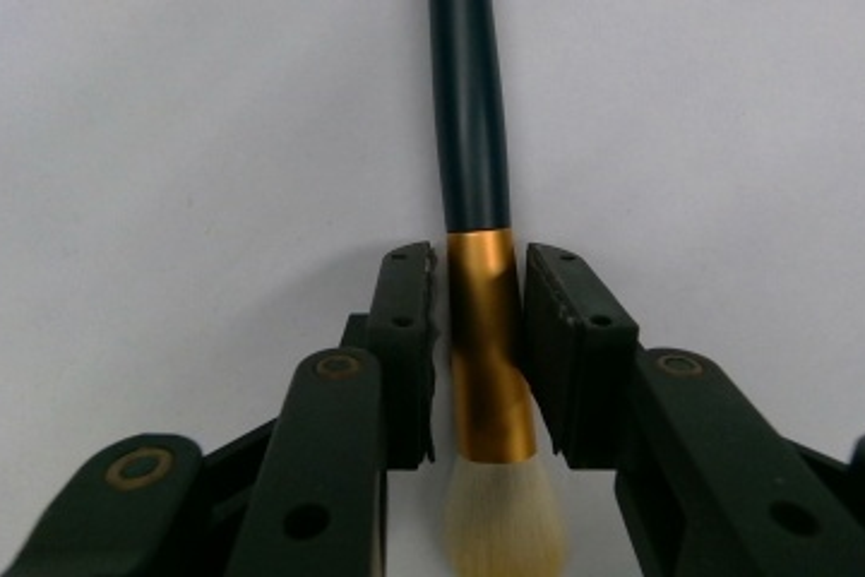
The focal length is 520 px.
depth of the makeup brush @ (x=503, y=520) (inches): 3.7
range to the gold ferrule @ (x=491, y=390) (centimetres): 9.3
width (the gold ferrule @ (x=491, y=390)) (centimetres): 1.2
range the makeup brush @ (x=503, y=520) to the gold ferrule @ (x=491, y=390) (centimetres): 2.4
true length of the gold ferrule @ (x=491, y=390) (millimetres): 42
